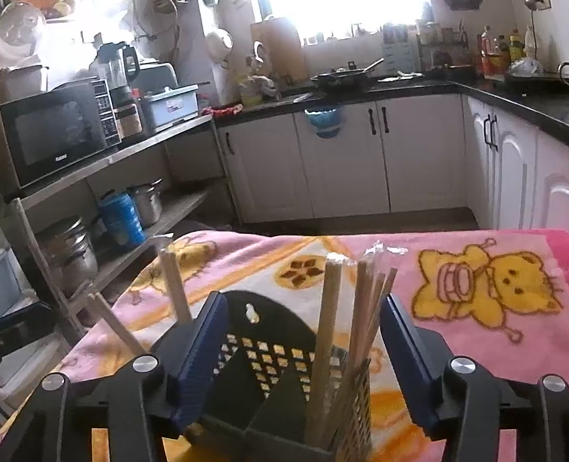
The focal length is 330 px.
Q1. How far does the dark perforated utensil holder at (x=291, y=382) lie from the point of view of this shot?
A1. 23.3 cm.

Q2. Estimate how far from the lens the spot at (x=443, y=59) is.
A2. 155.1 cm.

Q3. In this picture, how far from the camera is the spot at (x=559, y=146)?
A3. 48.1 cm.

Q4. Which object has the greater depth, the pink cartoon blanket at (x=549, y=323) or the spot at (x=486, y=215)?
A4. The spot at (x=486, y=215).

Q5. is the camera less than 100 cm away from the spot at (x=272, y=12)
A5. No.

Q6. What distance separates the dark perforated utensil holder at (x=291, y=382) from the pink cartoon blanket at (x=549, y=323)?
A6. 31.3 cm.

